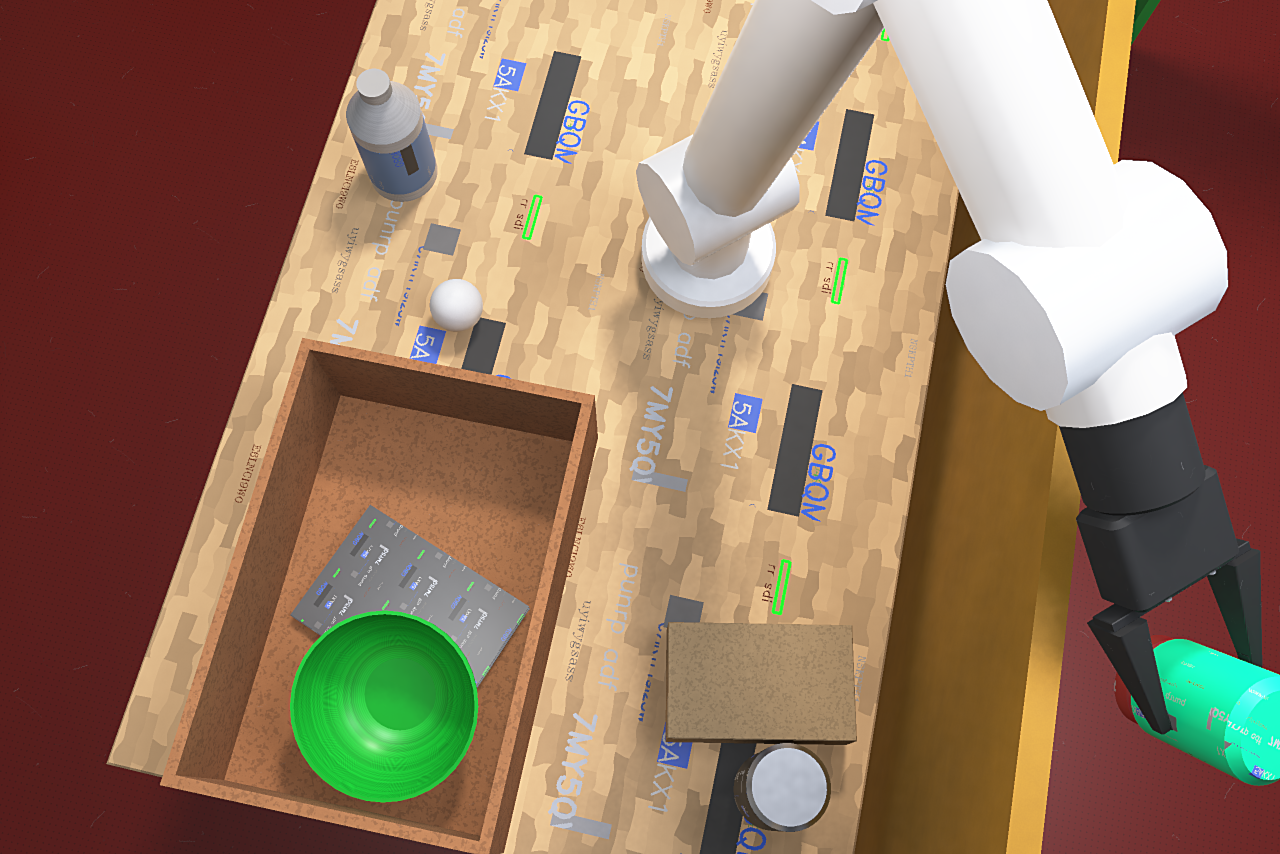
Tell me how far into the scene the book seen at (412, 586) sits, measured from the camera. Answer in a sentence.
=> The z-distance from the camera to the book seen at (412, 586) is 107.1 centimeters.
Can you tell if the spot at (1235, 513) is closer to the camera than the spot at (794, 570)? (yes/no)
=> no
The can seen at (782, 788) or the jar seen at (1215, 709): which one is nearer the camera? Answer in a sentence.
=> Weighing the can seen at (782, 788) against the jar seen at (1215, 709) for camera distance, the nearer is the jar.
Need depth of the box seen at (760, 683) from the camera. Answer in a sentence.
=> The depth of the box seen at (760, 683) is 100.7 centimeters.
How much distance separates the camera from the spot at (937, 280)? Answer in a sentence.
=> Along the camera's viewing axis, the spot at (937, 280) is 118.7 centimeters out.
